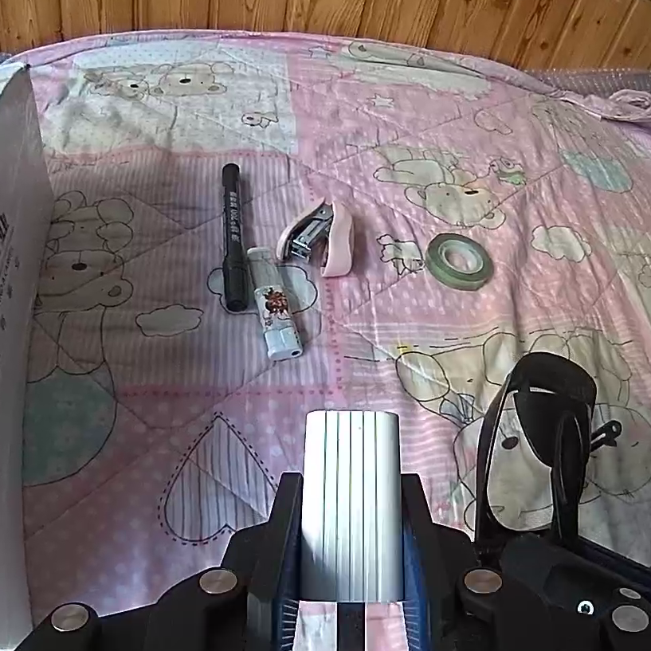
Can the hand, opened 0.1 m, get around the greenish tape roll?
Yes

Any idea how wide the white ribbed charger block is? Round it.
To fit around the white ribbed charger block, the fingers should spread 0.02 m.

Of the two, the greenish tape roll and the marker near (236, 260), which is closest to the camera?
Checking the greenish tape roll against the marker near (236, 260), the one with less depth is the marker.

